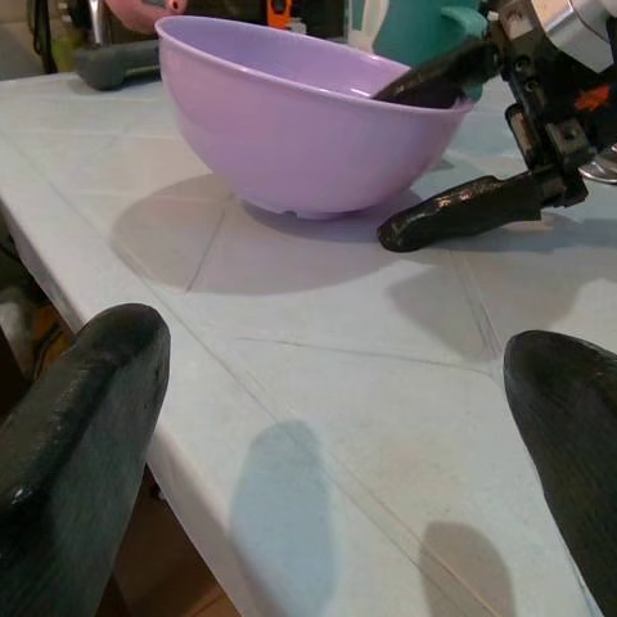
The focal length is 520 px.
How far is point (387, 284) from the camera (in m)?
0.20
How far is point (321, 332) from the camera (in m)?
0.18
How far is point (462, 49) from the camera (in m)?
0.23
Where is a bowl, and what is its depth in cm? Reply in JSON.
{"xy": [275, 109], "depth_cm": 18.8}
